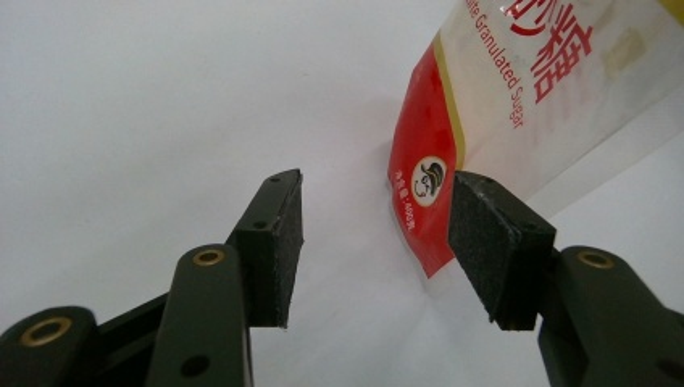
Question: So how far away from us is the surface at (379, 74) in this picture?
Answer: 240 mm

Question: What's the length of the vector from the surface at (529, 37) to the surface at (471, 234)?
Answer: 70 mm

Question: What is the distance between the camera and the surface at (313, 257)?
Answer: 166 mm

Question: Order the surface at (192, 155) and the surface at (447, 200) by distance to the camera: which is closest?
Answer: the surface at (447, 200)

